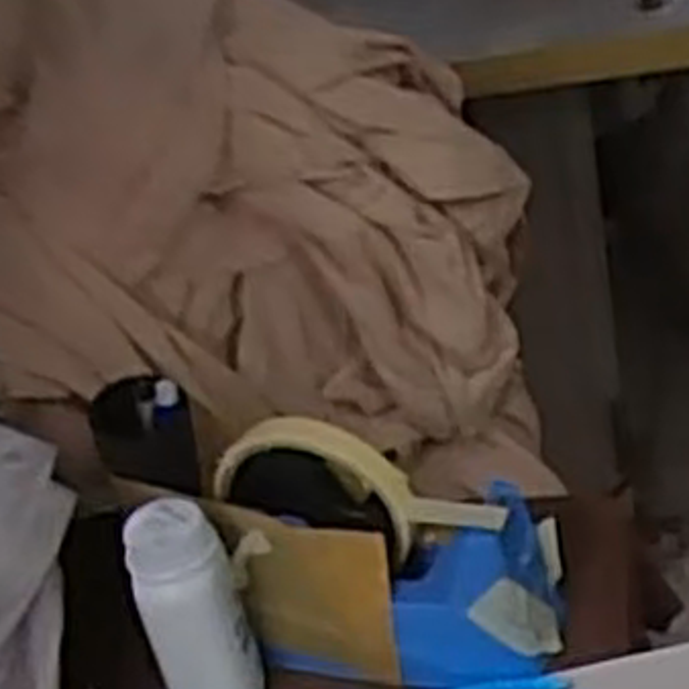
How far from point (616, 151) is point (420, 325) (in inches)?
39.47

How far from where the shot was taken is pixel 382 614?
630 mm

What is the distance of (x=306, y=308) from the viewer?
31.12 inches

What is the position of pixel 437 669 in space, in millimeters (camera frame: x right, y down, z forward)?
(39, 136, 630)

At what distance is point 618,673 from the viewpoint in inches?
24.40

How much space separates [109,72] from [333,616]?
0.887 ft

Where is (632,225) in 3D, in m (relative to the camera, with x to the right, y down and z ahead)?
(0.360, -0.150, 1.873)

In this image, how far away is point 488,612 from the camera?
0.61 meters

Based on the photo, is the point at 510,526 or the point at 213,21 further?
the point at 213,21

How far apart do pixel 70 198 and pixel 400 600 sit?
238 mm

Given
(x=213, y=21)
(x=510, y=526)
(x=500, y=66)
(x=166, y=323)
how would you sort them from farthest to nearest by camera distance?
(x=500, y=66)
(x=213, y=21)
(x=166, y=323)
(x=510, y=526)

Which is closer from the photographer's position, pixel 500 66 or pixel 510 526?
pixel 510 526

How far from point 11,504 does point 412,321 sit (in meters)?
0.27

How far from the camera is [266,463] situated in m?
0.65

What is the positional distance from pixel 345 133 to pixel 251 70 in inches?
2.20

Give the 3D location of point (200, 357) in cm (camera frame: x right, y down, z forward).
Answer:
(-6.8, 0.6, 73.3)

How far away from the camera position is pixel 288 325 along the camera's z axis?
2.598 ft

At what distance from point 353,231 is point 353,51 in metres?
0.10

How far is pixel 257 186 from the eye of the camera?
2.477 ft

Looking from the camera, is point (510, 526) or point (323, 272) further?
point (323, 272)

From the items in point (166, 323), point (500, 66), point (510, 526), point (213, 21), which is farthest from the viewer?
point (500, 66)

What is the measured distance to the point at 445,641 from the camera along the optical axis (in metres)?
0.62

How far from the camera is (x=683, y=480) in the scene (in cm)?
178.9
